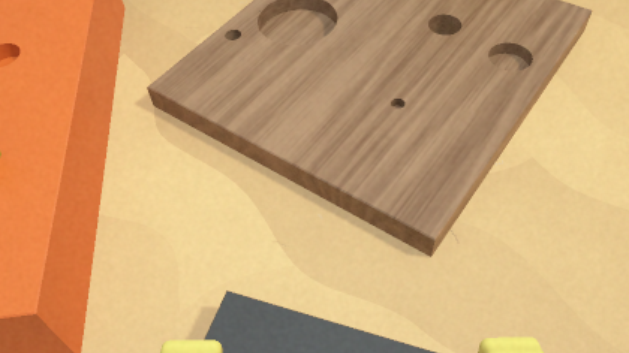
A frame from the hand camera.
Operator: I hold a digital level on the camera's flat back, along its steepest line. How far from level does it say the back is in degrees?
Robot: 38
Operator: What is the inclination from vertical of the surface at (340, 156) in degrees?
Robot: 90
